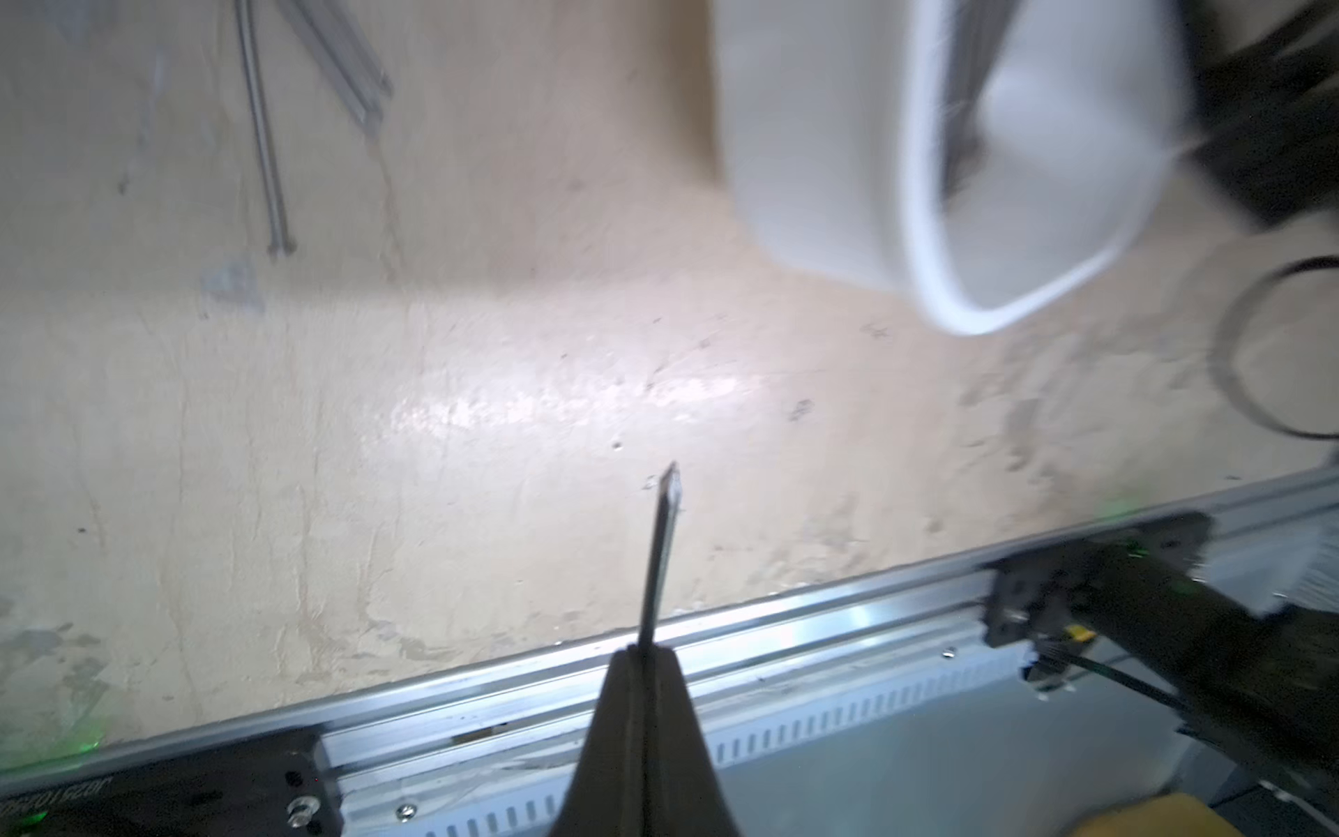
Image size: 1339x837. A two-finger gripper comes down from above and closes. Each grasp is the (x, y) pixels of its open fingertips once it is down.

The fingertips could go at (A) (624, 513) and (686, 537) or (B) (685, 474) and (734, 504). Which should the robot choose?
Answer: A

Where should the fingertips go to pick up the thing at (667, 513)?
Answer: [[631, 522], [681, 525]]

